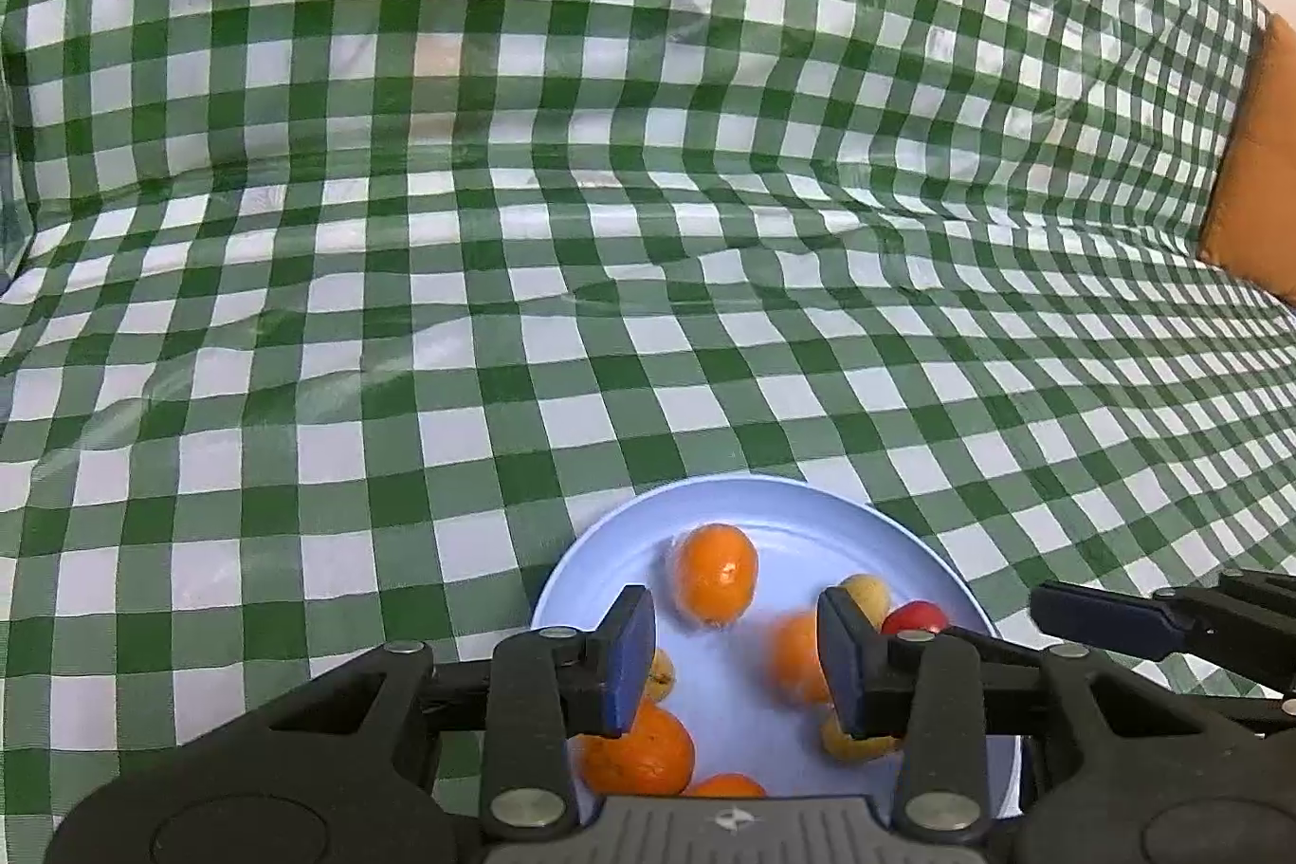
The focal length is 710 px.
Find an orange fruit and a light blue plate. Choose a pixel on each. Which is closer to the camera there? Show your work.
Orange fruit: pixel (713, 567), depth ~ 27.6 cm
Light blue plate: pixel (813, 537), depth ~ 32.5 cm
Compare the depths: 27.6 < 32.5
Answer: orange fruit
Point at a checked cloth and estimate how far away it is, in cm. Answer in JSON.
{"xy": [465, 173], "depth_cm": 46.0}
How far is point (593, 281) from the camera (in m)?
0.42
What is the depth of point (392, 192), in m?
0.43
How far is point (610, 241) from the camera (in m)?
0.45
